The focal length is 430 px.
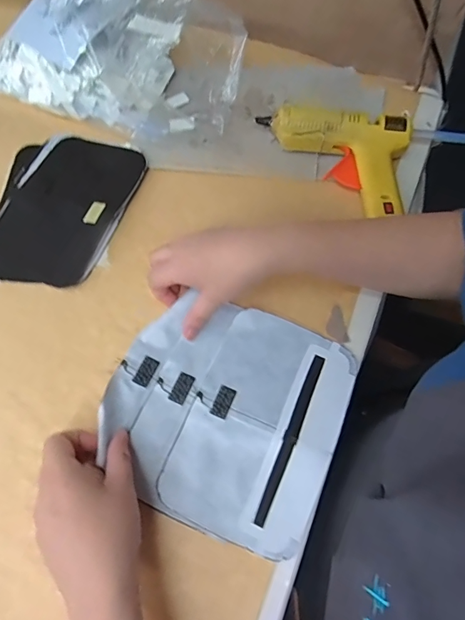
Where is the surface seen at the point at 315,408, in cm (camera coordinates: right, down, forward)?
(7.7, 9.0, 41.3)

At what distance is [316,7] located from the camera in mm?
605

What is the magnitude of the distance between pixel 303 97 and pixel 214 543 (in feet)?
1.78

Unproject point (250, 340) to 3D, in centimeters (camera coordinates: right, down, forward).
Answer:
(1.7, 2.8, 43.6)

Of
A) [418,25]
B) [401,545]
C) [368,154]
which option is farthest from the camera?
[418,25]

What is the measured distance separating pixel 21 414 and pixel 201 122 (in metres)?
0.39

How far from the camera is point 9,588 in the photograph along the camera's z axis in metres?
0.36

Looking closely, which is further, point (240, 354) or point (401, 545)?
point (240, 354)

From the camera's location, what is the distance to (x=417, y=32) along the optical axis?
0.59 m

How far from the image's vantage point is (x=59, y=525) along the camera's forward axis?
1.026 ft

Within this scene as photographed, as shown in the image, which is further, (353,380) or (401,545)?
(353,380)

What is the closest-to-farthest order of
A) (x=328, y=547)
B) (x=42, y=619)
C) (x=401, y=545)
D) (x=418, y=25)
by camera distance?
(x=401, y=545)
(x=42, y=619)
(x=328, y=547)
(x=418, y=25)

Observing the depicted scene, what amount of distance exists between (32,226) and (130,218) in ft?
0.36

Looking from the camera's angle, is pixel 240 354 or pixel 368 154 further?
pixel 368 154

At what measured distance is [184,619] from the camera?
35.2 centimetres

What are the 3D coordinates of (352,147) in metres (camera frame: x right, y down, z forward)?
(0.143, -0.197, 0.503)

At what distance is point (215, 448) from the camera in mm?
395

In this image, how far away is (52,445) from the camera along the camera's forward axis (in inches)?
13.69

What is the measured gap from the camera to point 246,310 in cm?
44.2

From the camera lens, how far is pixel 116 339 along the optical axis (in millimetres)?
444

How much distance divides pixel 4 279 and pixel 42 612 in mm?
308

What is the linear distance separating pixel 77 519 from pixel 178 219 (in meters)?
0.32

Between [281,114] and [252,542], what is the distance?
0.45 m
